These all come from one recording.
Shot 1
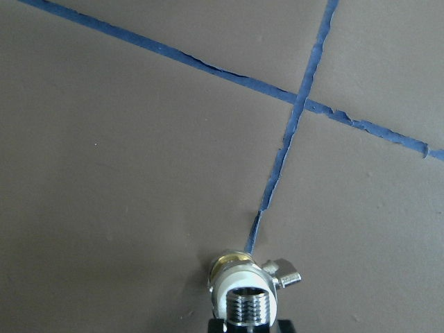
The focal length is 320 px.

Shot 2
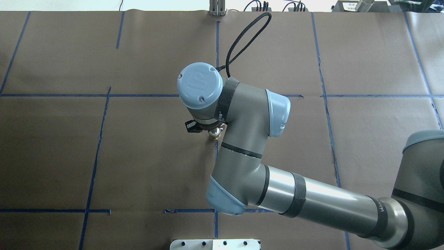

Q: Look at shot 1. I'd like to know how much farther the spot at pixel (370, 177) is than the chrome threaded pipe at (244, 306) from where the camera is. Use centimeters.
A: Roughly 11.4 cm.
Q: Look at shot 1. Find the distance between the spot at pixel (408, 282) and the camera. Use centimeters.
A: Roughly 28.7 cm.
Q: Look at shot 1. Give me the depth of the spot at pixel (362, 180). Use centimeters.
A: Roughly 29.2 cm.
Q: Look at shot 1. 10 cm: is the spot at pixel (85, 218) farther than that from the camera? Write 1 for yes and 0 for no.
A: 1
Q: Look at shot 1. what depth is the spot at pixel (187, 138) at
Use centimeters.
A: Roughly 28.4 cm.
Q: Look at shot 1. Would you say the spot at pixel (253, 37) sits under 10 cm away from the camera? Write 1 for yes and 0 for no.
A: 0
